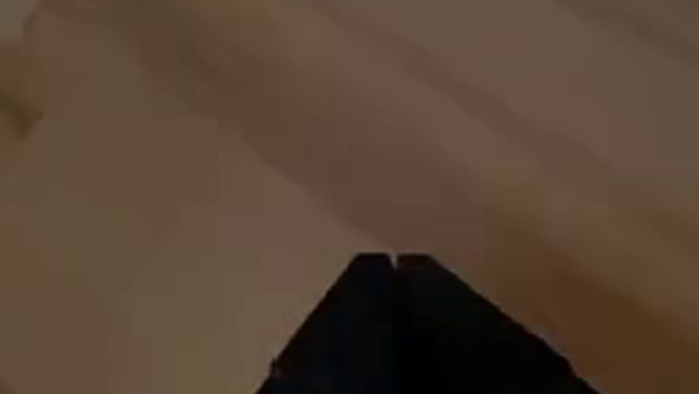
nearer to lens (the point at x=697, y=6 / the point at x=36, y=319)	the point at x=697, y=6
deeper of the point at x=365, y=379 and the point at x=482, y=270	the point at x=482, y=270
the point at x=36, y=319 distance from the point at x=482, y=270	147 mm
